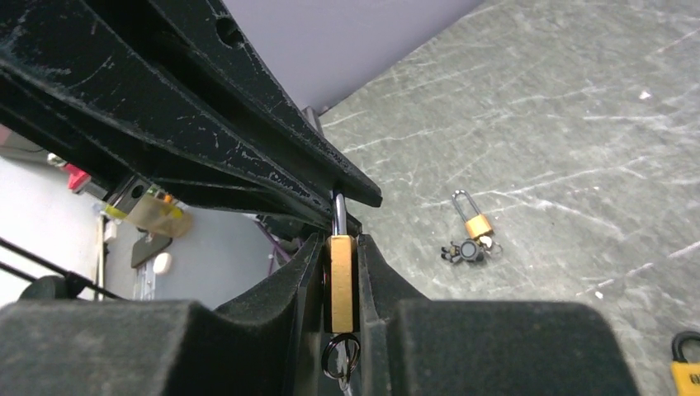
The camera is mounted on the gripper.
What's the sideways correction so the jaws line up with the yellow padlock near (681,375)?
Answer: 11.5 inches right.
Could you estimate how far the yellow padlock near (681,375) is from the camera?
Answer: Approximately 12.4 inches.
